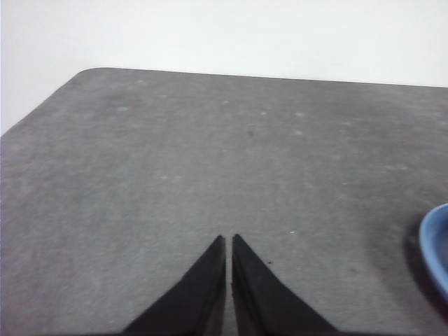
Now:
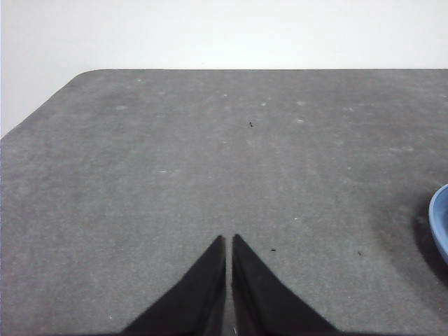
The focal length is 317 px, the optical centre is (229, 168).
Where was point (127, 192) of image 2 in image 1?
[128, 197]
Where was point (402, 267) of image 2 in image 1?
[392, 285]
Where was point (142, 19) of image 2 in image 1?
[147, 21]
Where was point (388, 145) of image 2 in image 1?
[383, 163]
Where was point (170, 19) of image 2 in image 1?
[175, 23]
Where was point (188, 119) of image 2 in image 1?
[189, 124]
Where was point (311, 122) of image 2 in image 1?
[310, 134]
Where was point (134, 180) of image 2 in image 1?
[135, 184]
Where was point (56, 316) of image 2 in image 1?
[57, 319]
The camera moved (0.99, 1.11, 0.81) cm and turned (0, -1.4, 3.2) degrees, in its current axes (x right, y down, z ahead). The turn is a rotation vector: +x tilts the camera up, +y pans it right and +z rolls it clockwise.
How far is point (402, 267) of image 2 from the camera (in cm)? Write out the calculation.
Same point in image 1: (392, 285)
Lens distortion: small
With the camera's turn undone = (392, 285) rotated by (0, 1.4, -3.2) degrees = (408, 277)
Disparity in y = 277 − 267 = 10 px
Pixels from centre = 277 − 168 = 109 px
Depth = (focal length × move down − pixels from centre × move ahead) ÷ disparity = (317 × 1.11 − 109 × 0.81) ÷ 10 = (351.87 − 88.29) ÷ 10 = 263.58 ÷ 10 = 26.4 cm
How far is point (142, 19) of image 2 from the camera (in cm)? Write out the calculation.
Same point in image 1: (147, 21)
Lens distortion: small
With the camera's turn undone = (147, 21) rotated by (0, 1.4, -3.2) degrees = (147, 26)
Disparity in y = 26 − 19 = 7 px, too small to triangulate
Depth ≈ 64.9 cm
